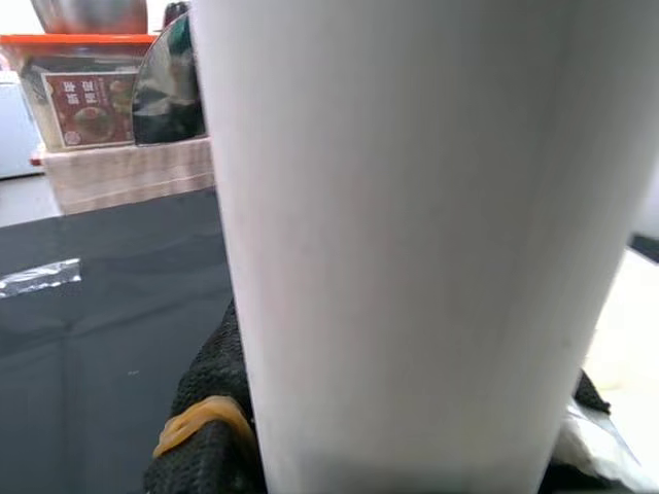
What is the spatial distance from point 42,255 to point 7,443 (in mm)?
292

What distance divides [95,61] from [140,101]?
132mm

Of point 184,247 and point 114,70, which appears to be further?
point 114,70

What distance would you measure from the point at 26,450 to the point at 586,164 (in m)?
0.341

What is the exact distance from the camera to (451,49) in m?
0.038

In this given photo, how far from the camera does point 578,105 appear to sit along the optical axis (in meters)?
0.040

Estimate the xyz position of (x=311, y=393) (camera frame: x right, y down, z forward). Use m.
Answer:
(-0.003, 0.020, 0.056)

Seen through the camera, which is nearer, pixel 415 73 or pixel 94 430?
pixel 415 73

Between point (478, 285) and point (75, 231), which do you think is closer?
point (478, 285)

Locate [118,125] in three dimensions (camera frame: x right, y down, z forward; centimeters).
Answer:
(-56.3, -31.3, 109.7)

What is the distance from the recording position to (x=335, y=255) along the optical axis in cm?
4.6

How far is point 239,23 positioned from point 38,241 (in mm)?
619

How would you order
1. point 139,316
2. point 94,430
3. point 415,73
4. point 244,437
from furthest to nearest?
point 139,316, point 94,430, point 244,437, point 415,73

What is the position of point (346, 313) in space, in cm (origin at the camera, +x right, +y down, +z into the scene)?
(0.2, 0.8, 4.9)

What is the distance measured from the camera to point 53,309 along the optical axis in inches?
15.71

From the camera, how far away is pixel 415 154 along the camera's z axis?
0.041 metres

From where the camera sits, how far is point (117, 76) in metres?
1.059

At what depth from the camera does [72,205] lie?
1.084 meters

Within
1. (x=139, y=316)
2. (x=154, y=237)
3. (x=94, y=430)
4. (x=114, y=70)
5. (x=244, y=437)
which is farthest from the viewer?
(x=114, y=70)

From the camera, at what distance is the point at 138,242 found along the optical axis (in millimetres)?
531

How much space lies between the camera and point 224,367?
0.070 metres

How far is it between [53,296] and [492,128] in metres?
0.484
